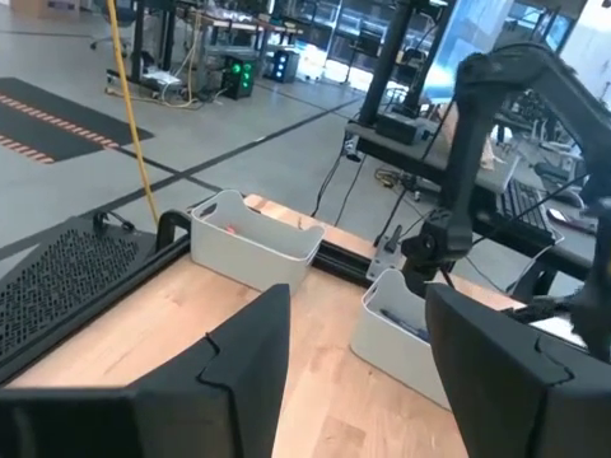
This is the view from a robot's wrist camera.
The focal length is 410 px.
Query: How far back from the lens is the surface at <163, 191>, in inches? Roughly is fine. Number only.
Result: 103
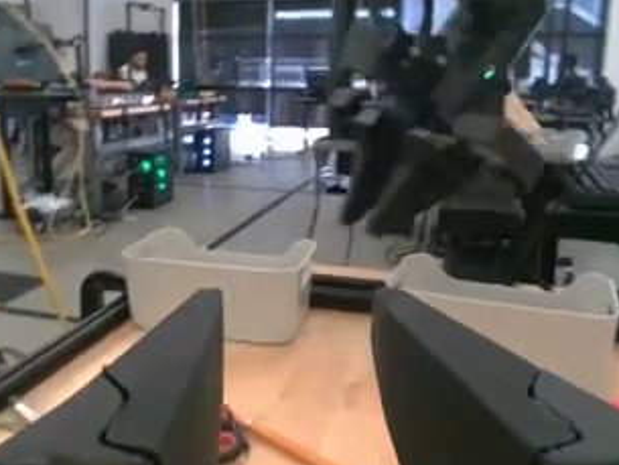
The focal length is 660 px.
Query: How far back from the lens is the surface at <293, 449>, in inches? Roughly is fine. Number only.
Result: 19
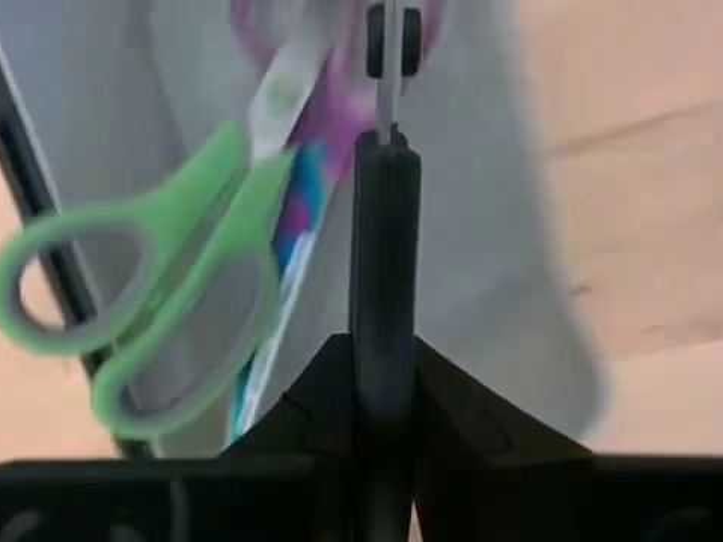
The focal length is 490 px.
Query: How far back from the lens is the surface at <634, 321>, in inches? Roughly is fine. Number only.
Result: 8
